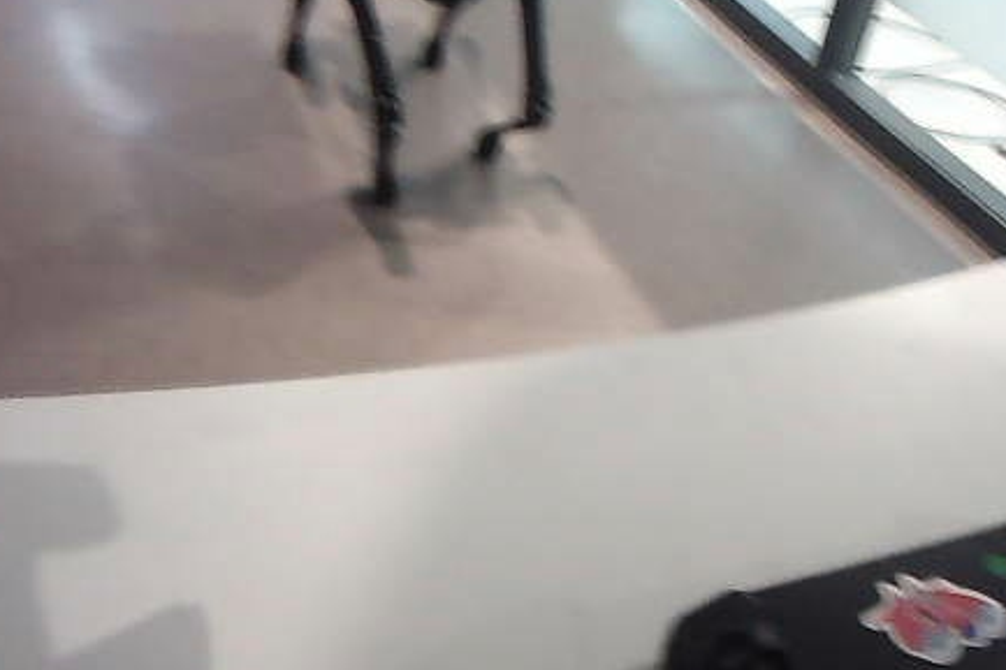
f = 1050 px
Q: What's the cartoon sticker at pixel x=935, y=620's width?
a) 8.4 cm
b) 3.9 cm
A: b
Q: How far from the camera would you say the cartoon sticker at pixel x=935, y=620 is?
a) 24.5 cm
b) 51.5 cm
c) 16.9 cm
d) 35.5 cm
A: d
